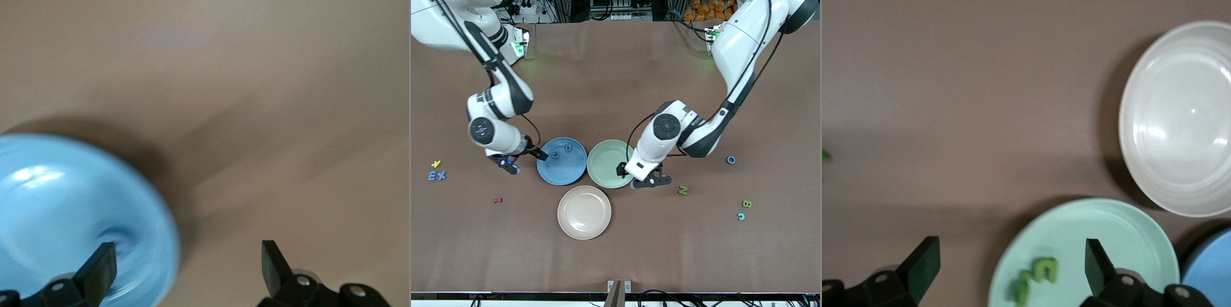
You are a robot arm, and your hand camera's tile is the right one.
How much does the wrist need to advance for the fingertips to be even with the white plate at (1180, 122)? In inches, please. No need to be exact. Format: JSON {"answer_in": 4}
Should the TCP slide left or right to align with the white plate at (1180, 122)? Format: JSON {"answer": "right"}
